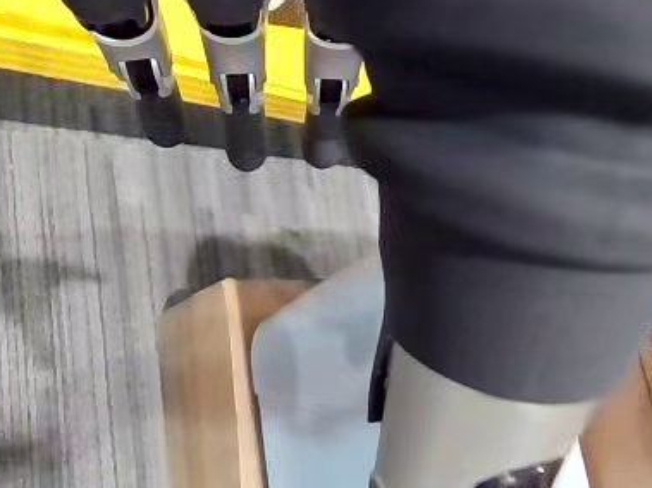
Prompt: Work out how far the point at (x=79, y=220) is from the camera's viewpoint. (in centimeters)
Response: around 61.1cm

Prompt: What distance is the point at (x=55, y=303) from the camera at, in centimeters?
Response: around 57.5cm

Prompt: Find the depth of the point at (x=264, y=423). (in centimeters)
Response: around 50.0cm

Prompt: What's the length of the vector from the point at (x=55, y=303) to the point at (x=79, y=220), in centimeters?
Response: around 9.8cm

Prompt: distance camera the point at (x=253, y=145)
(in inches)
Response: around 7.6in

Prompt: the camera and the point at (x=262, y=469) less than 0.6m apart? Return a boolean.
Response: true

